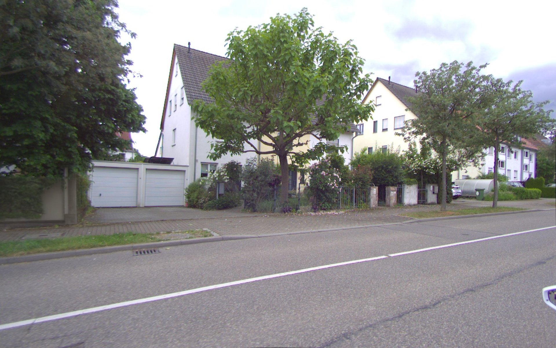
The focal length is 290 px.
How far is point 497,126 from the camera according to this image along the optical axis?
16380 millimetres

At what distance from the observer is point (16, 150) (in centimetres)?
747

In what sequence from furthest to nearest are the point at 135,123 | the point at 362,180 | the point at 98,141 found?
the point at 362,180 > the point at 135,123 > the point at 98,141

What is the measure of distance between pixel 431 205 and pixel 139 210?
14339mm

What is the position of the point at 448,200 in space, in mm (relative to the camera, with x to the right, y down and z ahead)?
(10978, 1508, 18609)

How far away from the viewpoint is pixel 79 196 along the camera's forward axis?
37.5 feet

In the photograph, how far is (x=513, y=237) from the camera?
7.37 meters

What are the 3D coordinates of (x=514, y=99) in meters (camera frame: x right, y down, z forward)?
(12.11, -3.79, 14.74)

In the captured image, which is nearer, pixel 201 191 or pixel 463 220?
pixel 463 220

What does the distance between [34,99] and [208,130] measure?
9372 mm

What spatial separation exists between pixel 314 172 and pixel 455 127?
654cm

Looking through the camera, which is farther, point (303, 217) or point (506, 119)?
point (506, 119)

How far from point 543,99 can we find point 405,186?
24.2ft

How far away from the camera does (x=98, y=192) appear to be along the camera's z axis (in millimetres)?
16258

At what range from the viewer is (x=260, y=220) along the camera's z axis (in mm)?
9411

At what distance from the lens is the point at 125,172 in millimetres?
16974

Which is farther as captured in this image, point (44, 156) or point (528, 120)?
point (528, 120)

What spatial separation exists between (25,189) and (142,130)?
3869 mm

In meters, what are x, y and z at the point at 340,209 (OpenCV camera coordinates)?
(2.71, 1.44, 12.71)

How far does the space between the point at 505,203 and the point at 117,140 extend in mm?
21502

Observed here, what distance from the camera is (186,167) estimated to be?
1866 cm

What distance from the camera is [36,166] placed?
8355mm

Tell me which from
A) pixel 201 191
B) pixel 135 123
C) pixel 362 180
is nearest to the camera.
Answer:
pixel 135 123
